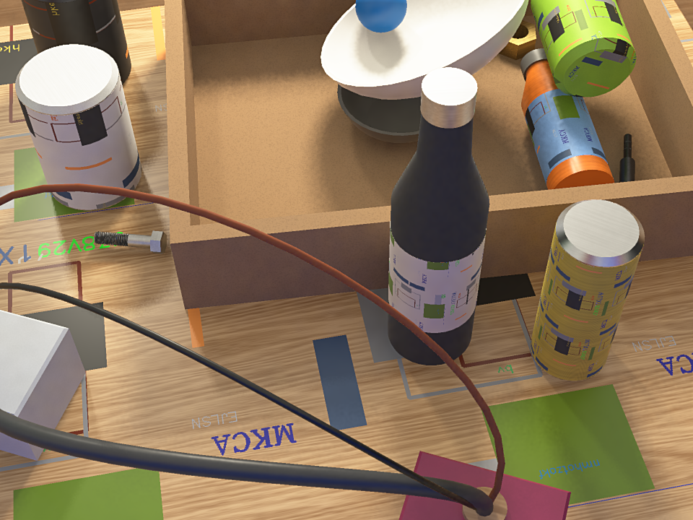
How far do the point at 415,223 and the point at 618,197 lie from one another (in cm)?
17.9

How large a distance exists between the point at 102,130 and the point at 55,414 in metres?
0.208

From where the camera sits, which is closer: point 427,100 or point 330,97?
point 427,100

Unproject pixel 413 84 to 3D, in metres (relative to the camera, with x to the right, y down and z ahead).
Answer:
(0.049, -0.127, 0.778)

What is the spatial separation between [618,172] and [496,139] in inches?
3.96

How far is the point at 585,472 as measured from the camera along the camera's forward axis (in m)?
0.688

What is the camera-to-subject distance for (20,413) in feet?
2.160

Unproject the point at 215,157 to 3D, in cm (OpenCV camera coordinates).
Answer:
(-10.6, -8.3, 86.4)

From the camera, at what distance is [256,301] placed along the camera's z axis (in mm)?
776

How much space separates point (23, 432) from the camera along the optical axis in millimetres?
559

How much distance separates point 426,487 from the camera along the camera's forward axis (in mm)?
581

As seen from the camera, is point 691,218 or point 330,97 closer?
point 691,218

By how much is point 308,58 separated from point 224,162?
0.140 m

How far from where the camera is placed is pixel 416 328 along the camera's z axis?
58.6cm

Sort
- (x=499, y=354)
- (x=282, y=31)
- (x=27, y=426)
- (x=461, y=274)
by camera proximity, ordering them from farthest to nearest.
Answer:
(x=282, y=31) > (x=499, y=354) > (x=461, y=274) > (x=27, y=426)

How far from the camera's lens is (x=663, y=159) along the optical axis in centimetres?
85.5

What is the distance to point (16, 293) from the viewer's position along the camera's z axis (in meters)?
0.784

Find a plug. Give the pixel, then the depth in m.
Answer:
(627, 162), 0.838 m
